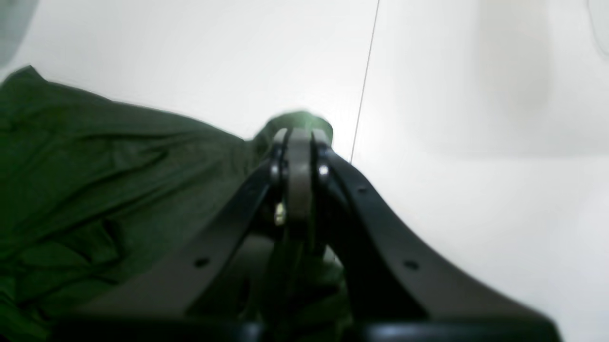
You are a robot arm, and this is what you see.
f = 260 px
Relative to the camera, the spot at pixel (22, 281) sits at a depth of 29.8 cm.
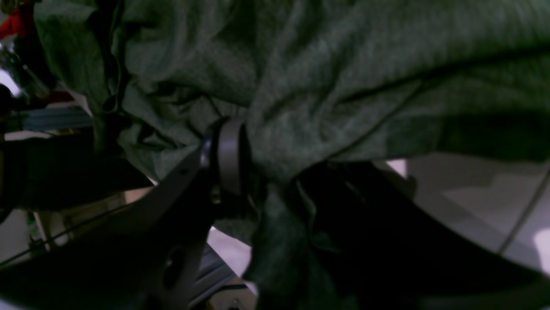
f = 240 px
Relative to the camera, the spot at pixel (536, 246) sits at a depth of 6.4 cm.
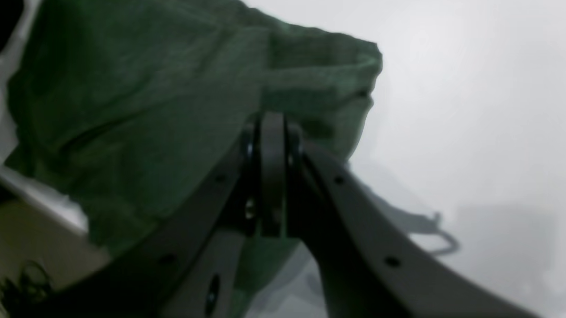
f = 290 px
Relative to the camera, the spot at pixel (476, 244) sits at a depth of 16.5 cm.
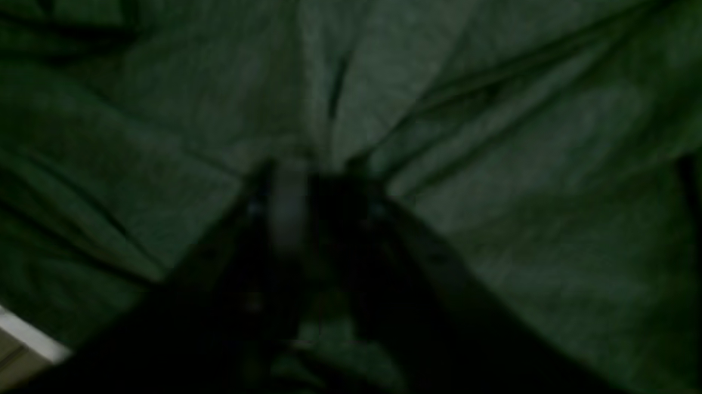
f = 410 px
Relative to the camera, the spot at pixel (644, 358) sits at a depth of 13.9 cm.
